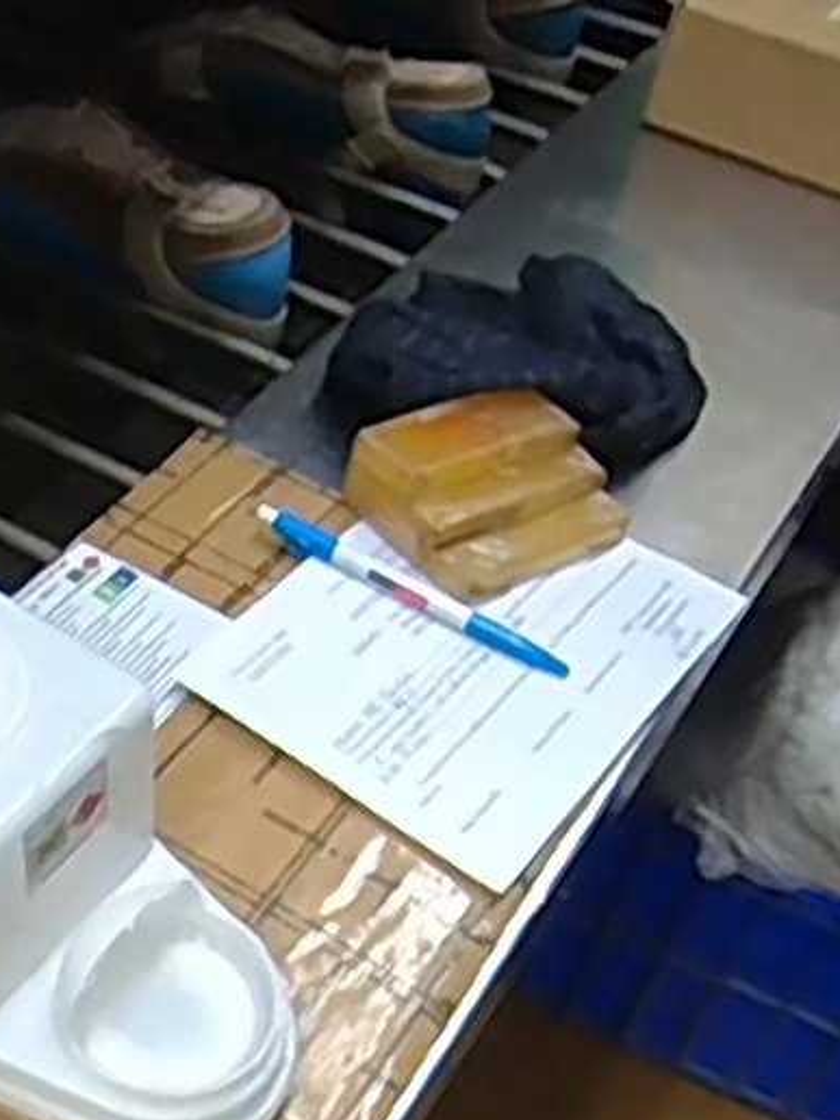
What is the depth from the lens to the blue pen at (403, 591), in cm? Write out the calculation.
Edges: (257, 513), (565, 678)
True size across the line of sight ≈ 14.1 cm
Size in the image = √((565 − 257)² + (678 − 513)²) = 349 px
Focal length ≈ 1500 px
Depth = focal length × true size / size in the image = 1500 × 14.1 / 349 = 60.6 cm
